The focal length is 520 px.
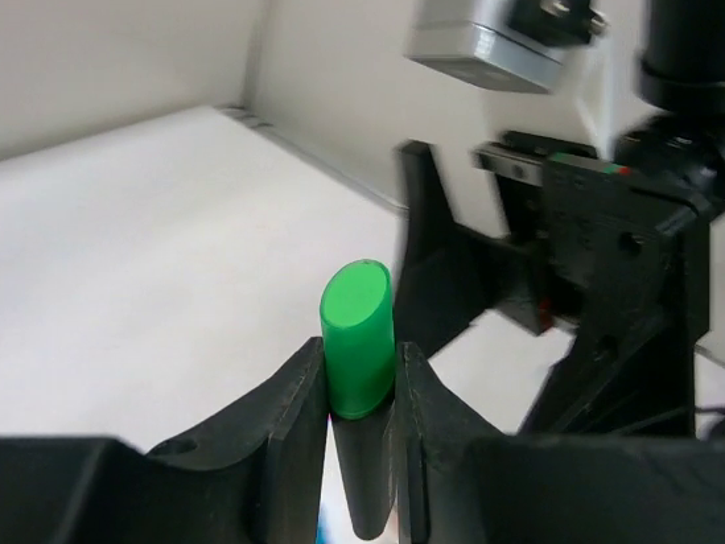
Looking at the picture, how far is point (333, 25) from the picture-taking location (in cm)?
76.7

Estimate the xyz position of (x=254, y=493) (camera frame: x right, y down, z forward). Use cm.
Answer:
(-1.4, 3.0, 6.8)

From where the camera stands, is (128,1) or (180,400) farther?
(128,1)

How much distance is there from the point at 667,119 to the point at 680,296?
9.8 cm

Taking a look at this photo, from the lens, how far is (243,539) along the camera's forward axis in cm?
6.3

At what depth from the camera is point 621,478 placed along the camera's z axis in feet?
0.10

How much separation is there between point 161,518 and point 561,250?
17.1cm

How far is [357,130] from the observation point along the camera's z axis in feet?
2.73

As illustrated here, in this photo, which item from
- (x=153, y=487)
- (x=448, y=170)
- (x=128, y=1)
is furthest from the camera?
(x=448, y=170)

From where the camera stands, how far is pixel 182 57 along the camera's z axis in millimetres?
732

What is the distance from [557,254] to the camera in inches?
7.59

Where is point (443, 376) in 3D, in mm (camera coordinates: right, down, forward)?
(84, 109, 532)

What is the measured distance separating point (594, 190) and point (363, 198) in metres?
0.60

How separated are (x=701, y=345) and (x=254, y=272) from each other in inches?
26.01

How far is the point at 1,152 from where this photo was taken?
0.57 metres

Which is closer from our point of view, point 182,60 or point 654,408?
point 654,408

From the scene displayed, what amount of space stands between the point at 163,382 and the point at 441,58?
36.4cm

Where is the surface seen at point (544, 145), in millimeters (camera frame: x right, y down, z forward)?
(66, -45, 185)

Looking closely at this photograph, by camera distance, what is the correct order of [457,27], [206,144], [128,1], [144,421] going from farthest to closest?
[206,144] → [128,1] → [144,421] → [457,27]

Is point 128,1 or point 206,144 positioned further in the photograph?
point 206,144

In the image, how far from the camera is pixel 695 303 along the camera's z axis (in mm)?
143

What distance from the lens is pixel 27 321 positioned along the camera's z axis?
430 mm
